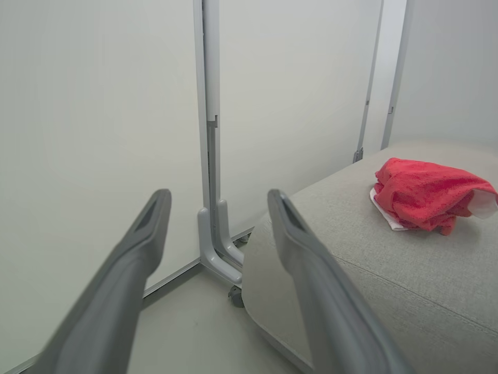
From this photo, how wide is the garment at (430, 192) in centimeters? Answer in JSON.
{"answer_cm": 10.1}
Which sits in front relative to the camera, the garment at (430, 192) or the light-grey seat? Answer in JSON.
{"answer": "light-grey seat"}
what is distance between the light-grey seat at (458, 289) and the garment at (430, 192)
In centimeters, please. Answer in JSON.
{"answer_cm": 13.5}
